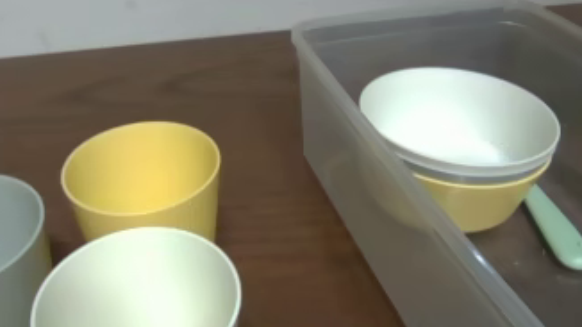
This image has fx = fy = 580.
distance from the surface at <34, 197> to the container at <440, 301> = 182 mm
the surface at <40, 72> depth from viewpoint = 533 mm
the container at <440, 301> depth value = 251 mm
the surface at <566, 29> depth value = 384 mm
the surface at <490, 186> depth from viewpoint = 323 mm
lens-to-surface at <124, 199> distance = 311 mm
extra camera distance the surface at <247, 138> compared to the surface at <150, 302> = 200 mm
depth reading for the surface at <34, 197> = 249 mm
